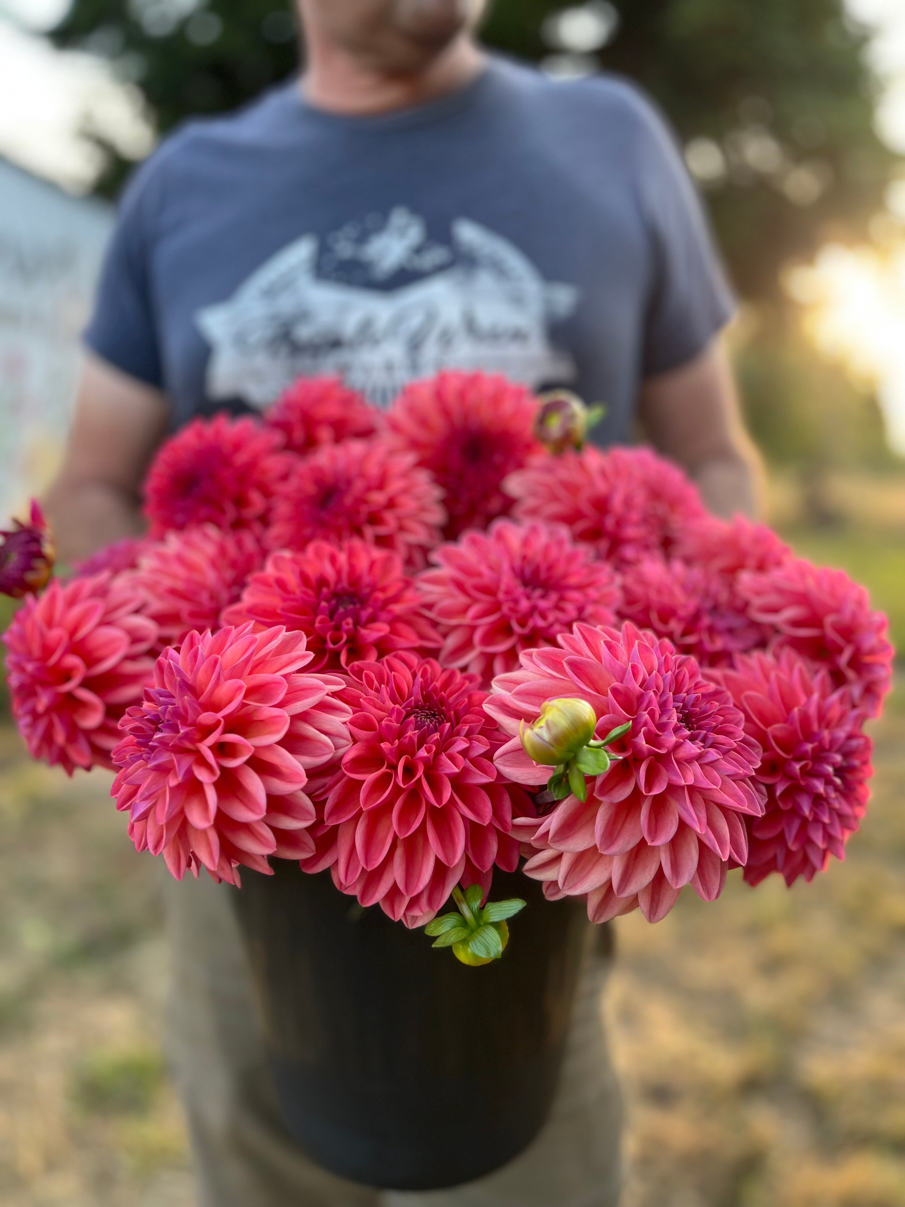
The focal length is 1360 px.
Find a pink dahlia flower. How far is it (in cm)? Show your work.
Pixel: (647, 786)
Edge pixels: (587, 626), (673, 904)
Span in pixels = √((673 − 587)² + (904 − 626)²) = 291 px
Physical span ≈ 14.7 cm
Depth = focal length × physical span ÷ span in pixels = 1360 × 14.7 ÷ 291 = 68.7 cm
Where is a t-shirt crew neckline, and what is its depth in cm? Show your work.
Pixel: (395, 116)
Edge pixels: (296, 116), (491, 87)
Span in pixels = √((491 − 296)² + (116 − 87)²) = 197 px
Physical span ≈ 17.6 cm
Depth = focal length × physical span ÷ span in pixels = 1360 × 17.6 ÷ 197 = 121.5 cm
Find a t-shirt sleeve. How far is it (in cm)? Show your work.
Pixel: (676, 252)
Edge pixels: (652, 105), (690, 359)
Span in pixels = √((690 − 652)² + (359 − 105)²) = 257 px
Physical span ≈ 23.3 cm
Depth = focal length × physical span ÷ span in pixels = 1360 × 23.3 ÷ 257 = 123.3 cm
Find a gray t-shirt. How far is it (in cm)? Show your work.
Pixel: (414, 246)
Edge pixels: (105, 266), (704, 232)
Span in pixels = √((704 − 105)² + (266 − 232)²) = 600 px
Physical span ≈ 52.2 cm
Depth = focal length × physical span ÷ span in pixels = 1360 × 52.2 ÷ 600 = 118.3 cm
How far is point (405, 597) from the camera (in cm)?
75.5
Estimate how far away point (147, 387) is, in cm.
127.0
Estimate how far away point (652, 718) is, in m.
0.677
